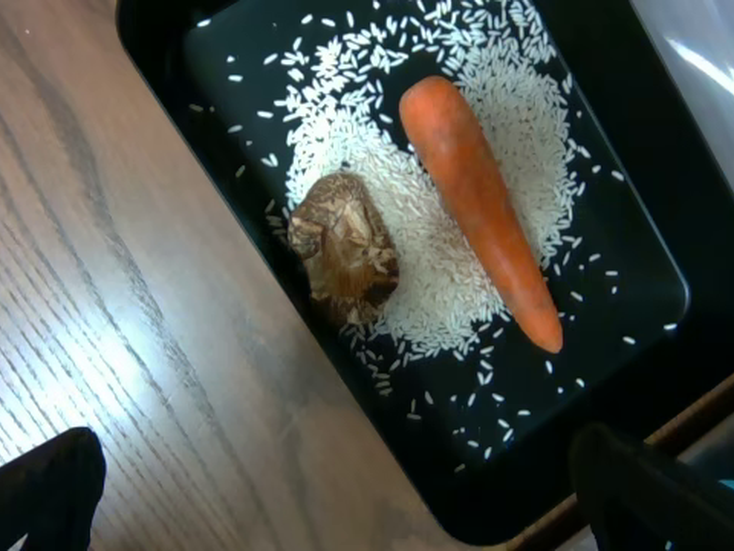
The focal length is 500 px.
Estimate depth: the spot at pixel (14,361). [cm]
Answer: 21.0 centimeters
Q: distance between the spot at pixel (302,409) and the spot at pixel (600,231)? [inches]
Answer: 6.8 inches
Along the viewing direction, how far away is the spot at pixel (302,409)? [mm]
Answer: 235 millimeters
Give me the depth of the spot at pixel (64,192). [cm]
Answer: 21.0 centimeters
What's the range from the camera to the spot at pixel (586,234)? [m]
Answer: 0.256 meters
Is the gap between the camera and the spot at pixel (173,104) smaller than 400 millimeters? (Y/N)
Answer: Y
